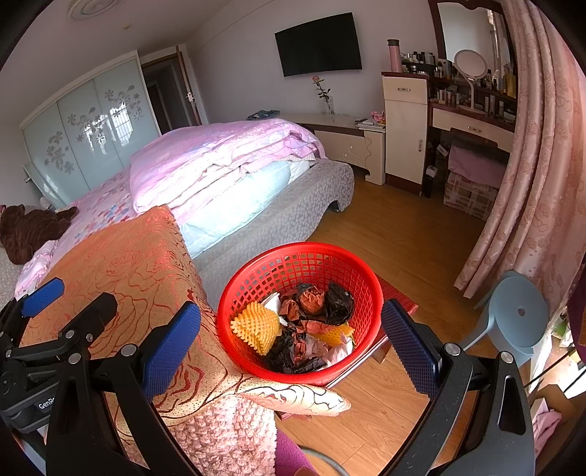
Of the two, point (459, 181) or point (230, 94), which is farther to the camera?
point (230, 94)

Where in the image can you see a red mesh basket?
(256, 271)

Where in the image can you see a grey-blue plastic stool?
(513, 319)

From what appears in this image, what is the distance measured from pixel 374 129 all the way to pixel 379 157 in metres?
0.203

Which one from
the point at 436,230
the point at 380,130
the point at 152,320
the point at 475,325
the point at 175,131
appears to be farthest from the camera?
the point at 175,131

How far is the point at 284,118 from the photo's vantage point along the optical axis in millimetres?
1989

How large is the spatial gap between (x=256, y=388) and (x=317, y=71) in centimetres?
220.0

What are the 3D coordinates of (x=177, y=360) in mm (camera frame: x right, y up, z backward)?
(-47, -49, -75)

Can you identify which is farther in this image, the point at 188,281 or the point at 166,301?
the point at 188,281

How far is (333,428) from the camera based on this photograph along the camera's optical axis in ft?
1.688

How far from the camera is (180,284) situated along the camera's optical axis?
26.0 centimetres

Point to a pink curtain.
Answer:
(542, 165)

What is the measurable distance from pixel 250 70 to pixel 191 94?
4.639ft

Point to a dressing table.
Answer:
(473, 121)

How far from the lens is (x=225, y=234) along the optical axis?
34.80 inches

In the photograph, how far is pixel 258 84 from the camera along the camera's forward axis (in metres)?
2.279

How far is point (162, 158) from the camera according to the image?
905 mm

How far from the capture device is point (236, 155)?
2.763 ft

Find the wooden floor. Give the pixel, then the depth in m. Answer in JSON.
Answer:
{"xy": [396, 234], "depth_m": 1.093}

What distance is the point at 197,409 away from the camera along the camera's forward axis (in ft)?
0.486

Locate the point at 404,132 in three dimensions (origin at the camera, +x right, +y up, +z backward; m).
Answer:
(0.683, 0.653, -1.120)

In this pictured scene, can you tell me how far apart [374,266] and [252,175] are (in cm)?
66.6
